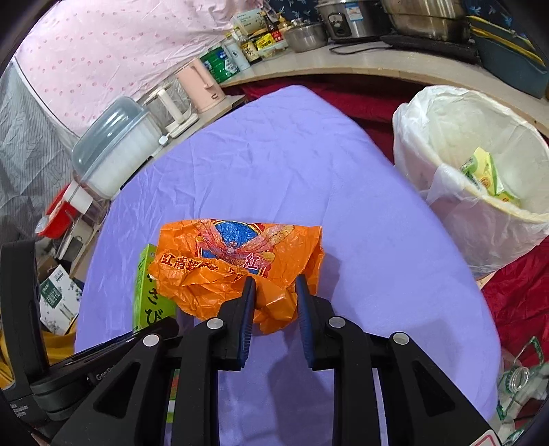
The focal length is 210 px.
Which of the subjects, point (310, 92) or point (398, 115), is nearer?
point (398, 115)

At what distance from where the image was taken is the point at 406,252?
150 millimetres

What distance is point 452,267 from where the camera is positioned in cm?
12.5

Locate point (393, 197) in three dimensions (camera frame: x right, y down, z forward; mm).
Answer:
(113, -32, 183)

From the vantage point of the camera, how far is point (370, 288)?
5.79 inches

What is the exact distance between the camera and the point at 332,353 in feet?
0.214

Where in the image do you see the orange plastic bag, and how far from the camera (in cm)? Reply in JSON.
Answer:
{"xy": [236, 264], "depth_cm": 14.9}

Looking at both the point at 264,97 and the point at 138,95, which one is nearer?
the point at 264,97

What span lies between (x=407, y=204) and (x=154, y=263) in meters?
0.230

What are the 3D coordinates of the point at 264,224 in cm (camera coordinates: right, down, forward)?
(-0.9, -0.5, 16.6)

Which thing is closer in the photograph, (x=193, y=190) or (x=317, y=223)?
(x=317, y=223)

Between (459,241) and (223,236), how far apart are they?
0.235 metres

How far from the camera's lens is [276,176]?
0.869 feet

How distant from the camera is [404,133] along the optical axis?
17.8 cm

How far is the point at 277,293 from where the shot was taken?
118 mm

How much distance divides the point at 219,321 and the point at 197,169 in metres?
0.355

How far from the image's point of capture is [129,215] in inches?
16.10

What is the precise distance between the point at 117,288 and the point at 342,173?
0.384m
